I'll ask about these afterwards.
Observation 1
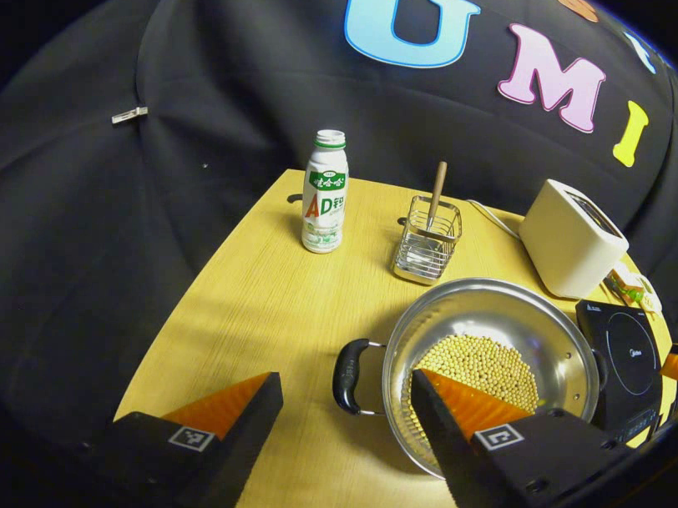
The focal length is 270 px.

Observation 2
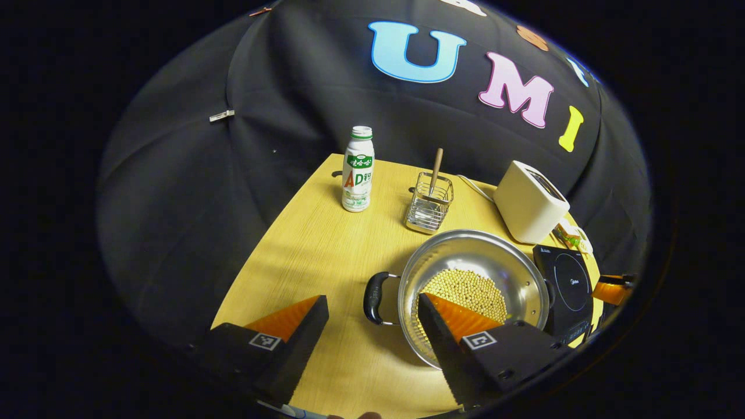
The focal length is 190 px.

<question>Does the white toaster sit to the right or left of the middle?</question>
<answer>right</answer>
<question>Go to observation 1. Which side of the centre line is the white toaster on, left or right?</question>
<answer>right</answer>
